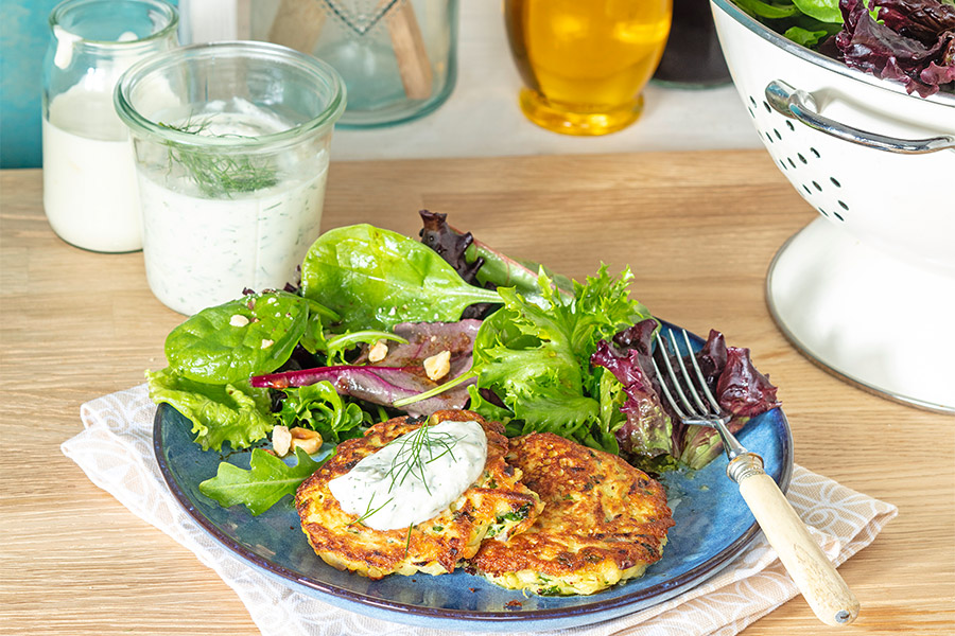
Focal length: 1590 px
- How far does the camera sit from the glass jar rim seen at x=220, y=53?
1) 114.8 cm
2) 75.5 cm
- 2
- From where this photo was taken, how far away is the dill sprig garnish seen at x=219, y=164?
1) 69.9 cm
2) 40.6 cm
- 1
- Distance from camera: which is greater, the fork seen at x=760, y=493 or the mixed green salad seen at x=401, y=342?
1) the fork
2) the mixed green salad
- 2
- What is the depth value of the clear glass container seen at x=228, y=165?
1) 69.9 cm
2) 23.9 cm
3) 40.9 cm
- 1
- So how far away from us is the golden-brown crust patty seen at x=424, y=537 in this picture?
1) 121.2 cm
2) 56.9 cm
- 2
